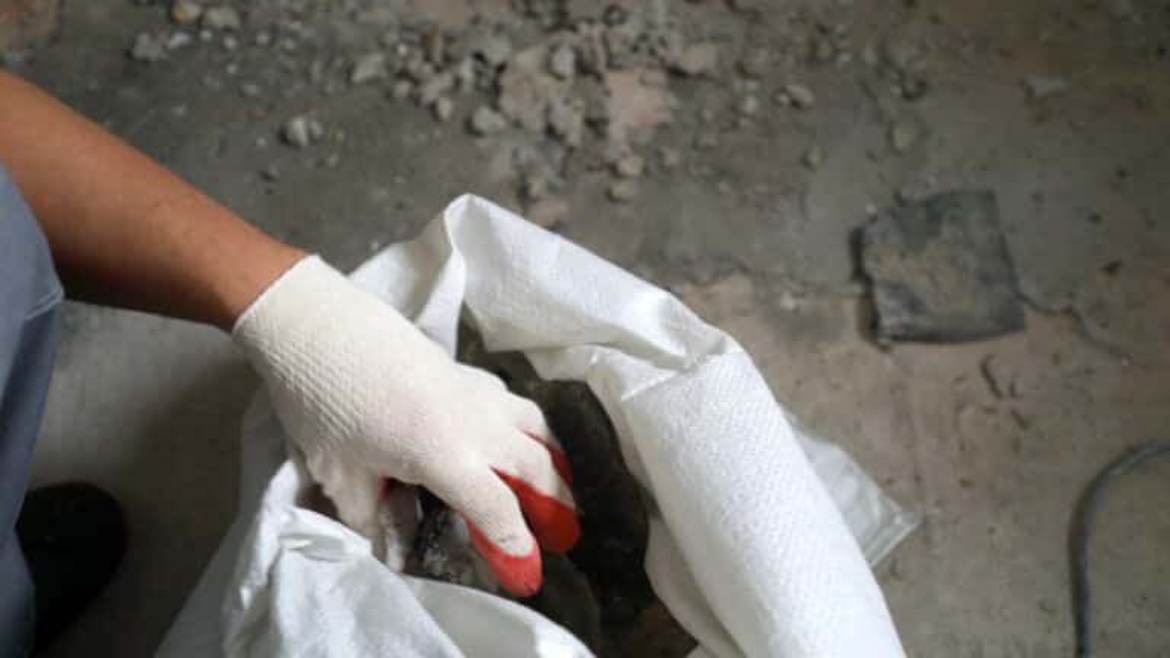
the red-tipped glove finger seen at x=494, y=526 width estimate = 2.8 cm
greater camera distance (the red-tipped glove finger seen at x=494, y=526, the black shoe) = The black shoe
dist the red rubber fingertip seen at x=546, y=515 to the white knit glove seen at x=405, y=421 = 9.3 cm
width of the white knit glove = 9.5 cm
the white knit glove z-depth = 63.4 cm
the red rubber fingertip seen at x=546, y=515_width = 2.0 cm
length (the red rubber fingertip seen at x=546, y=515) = 5.5 cm
